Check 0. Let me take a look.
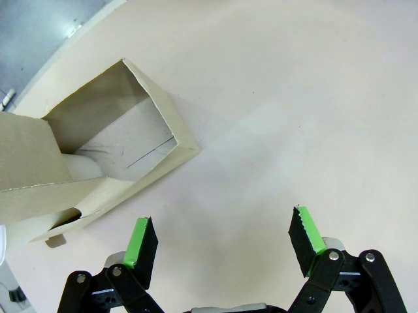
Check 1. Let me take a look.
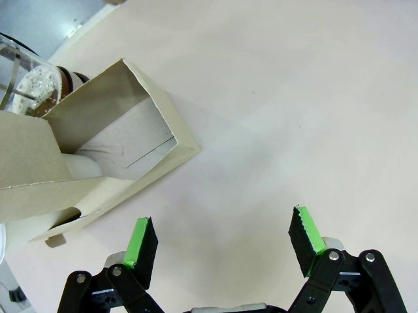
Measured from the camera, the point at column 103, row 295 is 3.3 inches away.
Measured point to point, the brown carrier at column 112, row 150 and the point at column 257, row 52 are 7.7 inches apart.
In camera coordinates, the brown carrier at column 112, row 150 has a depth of 10.0 inches.
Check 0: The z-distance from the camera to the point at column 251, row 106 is 9.3 inches.
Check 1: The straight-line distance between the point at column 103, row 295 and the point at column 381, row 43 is 14.1 inches.
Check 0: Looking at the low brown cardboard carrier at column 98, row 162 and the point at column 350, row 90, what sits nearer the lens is the point at column 350, row 90.
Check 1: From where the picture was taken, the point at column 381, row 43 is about 8.5 inches away.
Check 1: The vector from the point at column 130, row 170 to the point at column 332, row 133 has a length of 8.6 inches.
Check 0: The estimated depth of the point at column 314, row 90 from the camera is 8.9 inches.
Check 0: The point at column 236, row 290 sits 8.9 inches from the camera.
